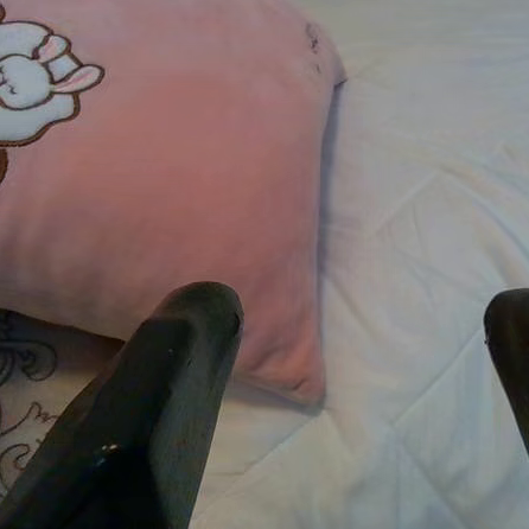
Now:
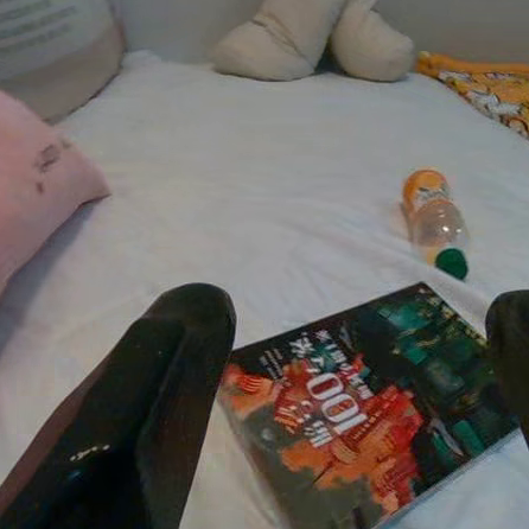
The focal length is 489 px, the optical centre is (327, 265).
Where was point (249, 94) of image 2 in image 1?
out of view
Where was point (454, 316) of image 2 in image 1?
out of view
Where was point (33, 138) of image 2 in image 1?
[295, 16]
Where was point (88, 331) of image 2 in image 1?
[401, 220]
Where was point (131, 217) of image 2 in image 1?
[383, 97]
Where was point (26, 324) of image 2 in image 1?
[335, 219]
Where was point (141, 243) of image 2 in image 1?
[409, 123]
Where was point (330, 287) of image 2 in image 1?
out of view
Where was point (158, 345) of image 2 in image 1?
on the gripper
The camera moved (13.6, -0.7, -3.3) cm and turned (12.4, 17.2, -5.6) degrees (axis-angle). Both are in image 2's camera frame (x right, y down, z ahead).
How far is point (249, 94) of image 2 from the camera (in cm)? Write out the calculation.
In image 1: out of view, so can't triangulate
Depth ~ 99.5 cm
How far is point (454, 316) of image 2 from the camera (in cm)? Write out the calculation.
In image 1: out of view, so can't triangulate
Depth ~ 41.7 cm
